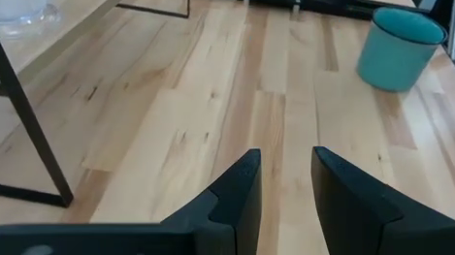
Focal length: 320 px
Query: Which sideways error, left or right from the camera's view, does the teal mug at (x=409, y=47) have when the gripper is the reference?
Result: right
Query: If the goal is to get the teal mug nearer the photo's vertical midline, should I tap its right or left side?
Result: right
